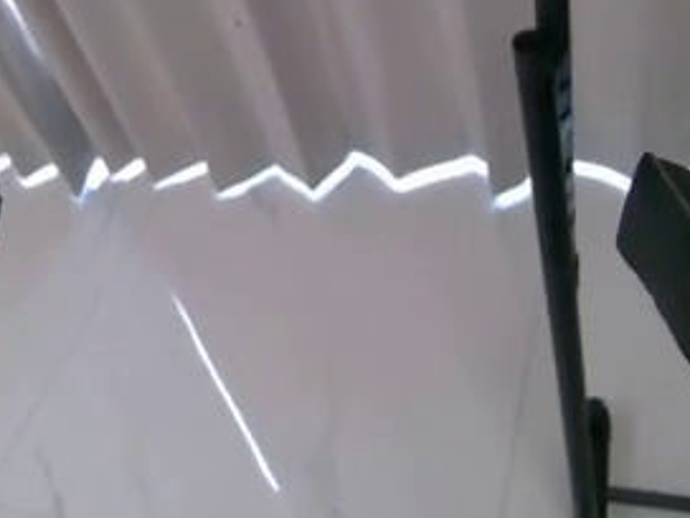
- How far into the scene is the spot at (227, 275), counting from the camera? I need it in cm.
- Around 148.2 centimeters.
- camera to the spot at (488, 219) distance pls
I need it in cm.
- Maybe 143.9 centimeters.
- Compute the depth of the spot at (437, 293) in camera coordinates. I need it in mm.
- Depth: 1366 millimeters.
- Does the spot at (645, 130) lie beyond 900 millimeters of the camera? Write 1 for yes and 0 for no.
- 1
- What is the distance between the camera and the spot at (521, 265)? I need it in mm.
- Looks like 1366 millimeters.
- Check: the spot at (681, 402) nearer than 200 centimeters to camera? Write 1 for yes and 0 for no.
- 1
